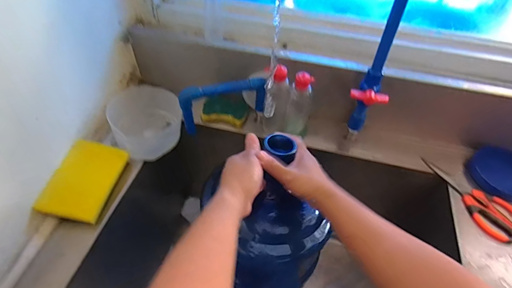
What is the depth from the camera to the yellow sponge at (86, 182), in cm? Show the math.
Edges: (101, 143), (62, 217)
Actual size across the line of sight: about 15.0 cm
Size in the image = sqrt((101 - 62)^2 + (217 - 143)^2) = 84 px
Focal length: about 320 px
Depth = focal length * actual size / size in the image = 320 * 15.0 / 84 = 57.1 cm
